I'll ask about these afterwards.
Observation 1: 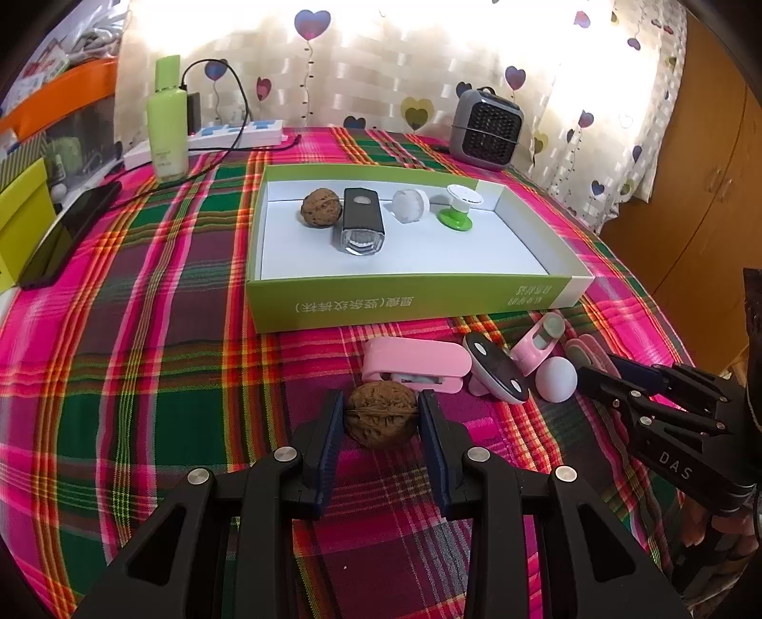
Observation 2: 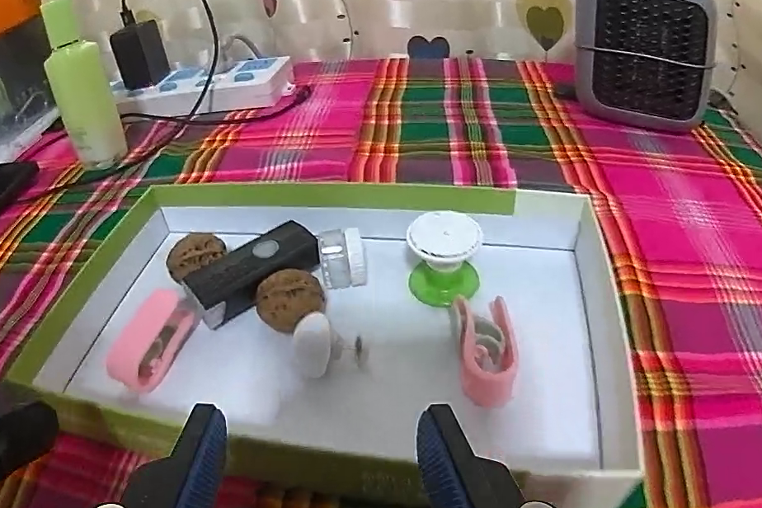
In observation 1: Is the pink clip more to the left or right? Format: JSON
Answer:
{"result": "right"}
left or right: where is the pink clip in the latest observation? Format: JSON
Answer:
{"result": "left"}
